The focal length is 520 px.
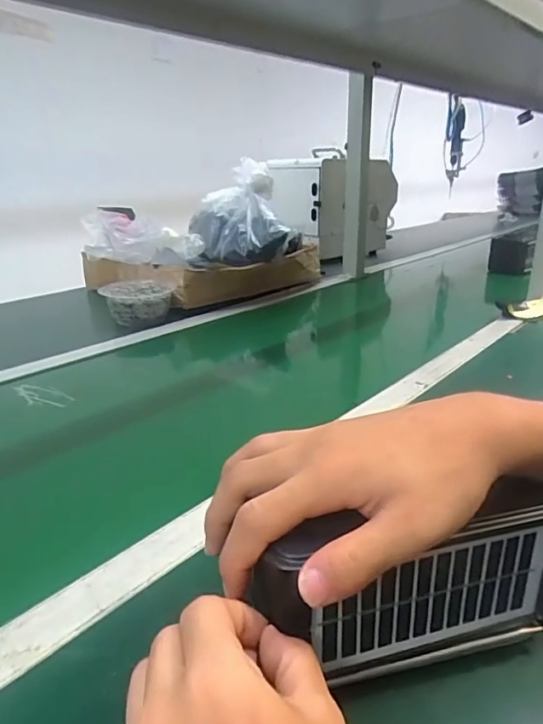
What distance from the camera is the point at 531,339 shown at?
2.752 feet

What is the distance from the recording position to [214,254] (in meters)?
1.14

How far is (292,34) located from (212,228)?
1.315ft

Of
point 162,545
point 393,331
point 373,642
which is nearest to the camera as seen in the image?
point 373,642

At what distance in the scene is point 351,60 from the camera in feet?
3.65

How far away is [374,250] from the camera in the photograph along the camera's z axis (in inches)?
66.20

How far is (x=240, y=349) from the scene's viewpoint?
3.698 ft

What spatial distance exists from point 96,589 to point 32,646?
51 millimetres

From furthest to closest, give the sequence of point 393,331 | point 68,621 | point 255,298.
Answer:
point 393,331
point 255,298
point 68,621

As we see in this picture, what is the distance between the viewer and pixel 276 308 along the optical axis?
45.15 inches

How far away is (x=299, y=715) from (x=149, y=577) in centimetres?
20.2

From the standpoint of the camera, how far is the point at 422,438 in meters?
0.26

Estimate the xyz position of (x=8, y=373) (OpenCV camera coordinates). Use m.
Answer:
(-0.367, 0.016, 0.727)

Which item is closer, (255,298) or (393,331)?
(255,298)

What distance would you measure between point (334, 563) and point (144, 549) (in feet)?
0.68

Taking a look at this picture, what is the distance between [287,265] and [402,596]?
3.126ft

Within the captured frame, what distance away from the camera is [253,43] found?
3.097ft

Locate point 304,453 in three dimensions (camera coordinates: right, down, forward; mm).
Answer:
(17, 48, 273)

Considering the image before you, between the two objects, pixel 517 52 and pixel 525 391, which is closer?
pixel 525 391

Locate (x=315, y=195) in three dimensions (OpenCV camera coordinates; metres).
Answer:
(0.124, -0.473, 1.477)

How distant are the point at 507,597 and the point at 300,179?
1.42 meters

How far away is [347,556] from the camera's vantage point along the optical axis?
23.0 centimetres

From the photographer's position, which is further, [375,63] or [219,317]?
[375,63]
